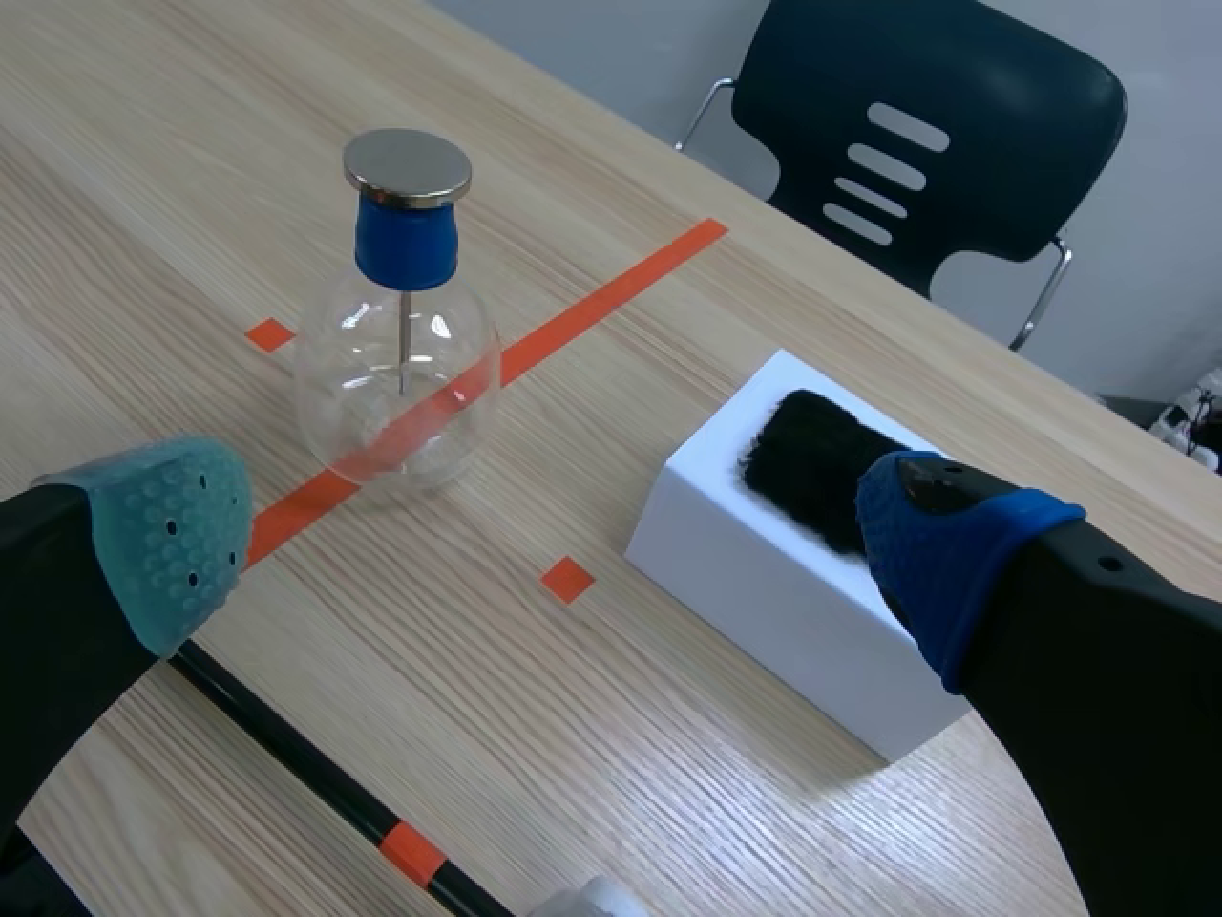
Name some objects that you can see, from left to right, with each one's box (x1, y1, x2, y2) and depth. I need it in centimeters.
black rod: [170, 640, 514, 917], 25.3 cm
clear glass jar: [294, 266, 500, 487], 30.8 cm
white box: [626, 352, 968, 760], 31.2 cm
black brush: [741, 390, 907, 556], 32.7 cm

